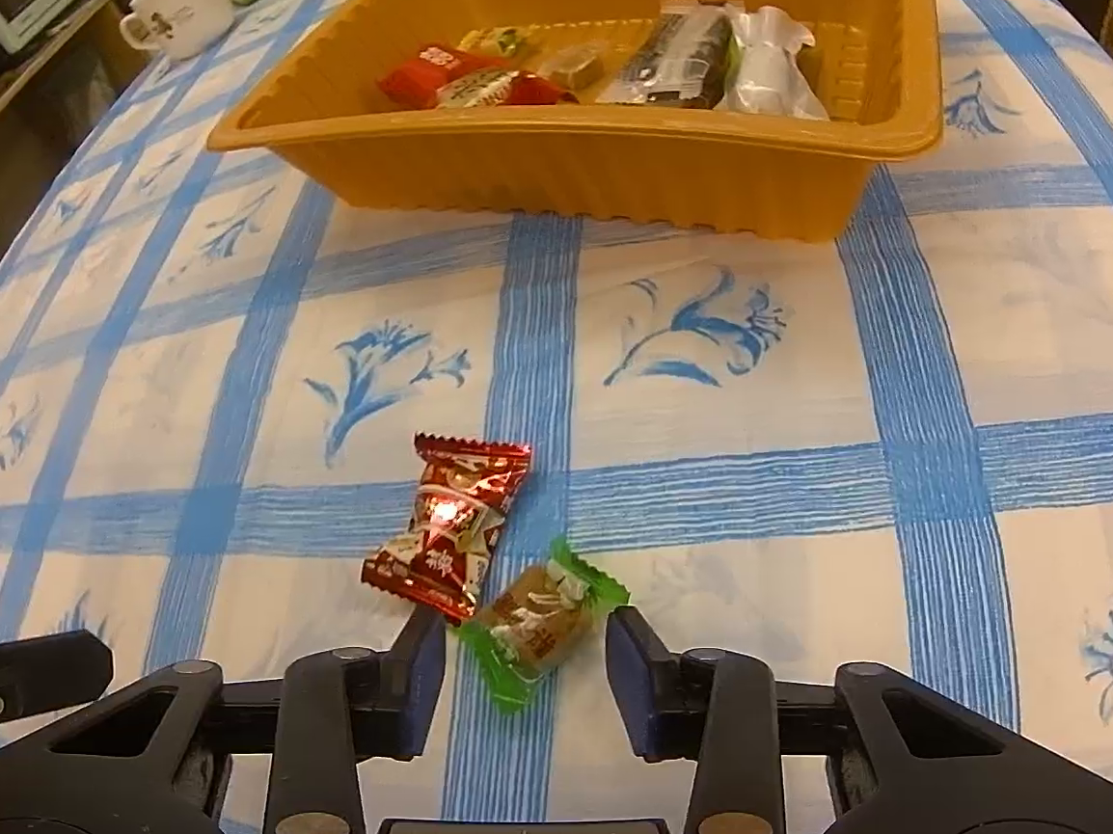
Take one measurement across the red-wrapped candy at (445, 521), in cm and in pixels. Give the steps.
Actual size ≈ 4.9 cm
Endpoints: (413, 599), (479, 442)
Size in the image = √((479 − 413)² + (599 − 442)²) = 170 px
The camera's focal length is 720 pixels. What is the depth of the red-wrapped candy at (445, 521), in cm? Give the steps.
Depth = focal length × actual size ÷ size in the image = 720 × 4.9 ÷ 170 = 20.8 cm
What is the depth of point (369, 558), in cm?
19.6
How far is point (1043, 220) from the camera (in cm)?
19.6
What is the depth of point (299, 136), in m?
0.237
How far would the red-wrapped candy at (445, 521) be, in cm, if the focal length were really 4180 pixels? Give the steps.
Depth = focal length × actual size ÷ size in the image = 4180 × 4.9 ÷ 170 = 120.5 cm
